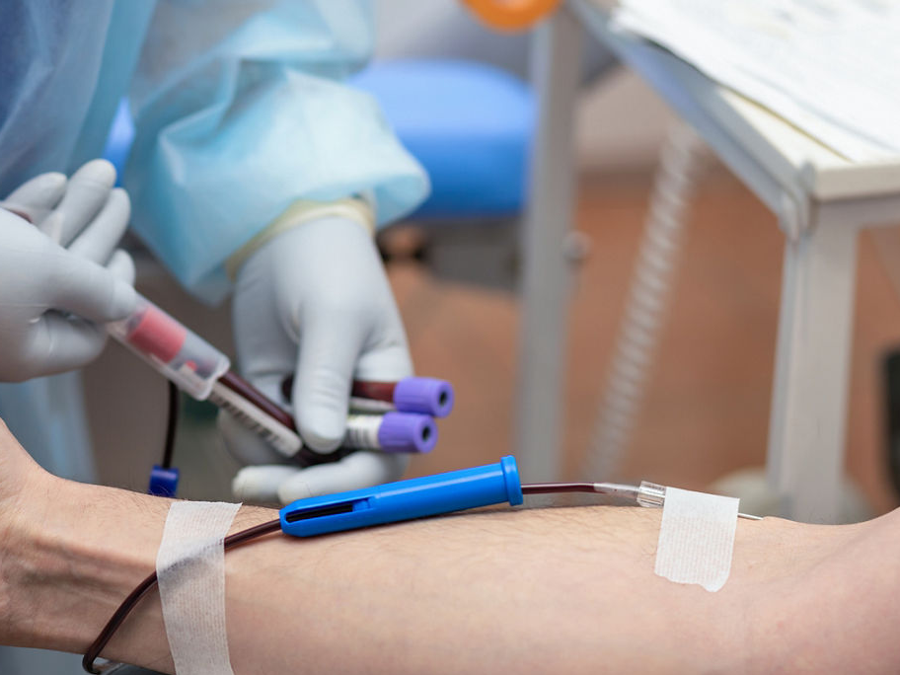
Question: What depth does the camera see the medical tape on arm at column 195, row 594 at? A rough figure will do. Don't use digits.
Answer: Fifty-three centimetres

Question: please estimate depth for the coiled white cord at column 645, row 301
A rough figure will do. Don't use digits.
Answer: One hundred sixteen centimetres

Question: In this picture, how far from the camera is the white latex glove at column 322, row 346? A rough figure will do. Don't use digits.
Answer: Sixty-three centimetres

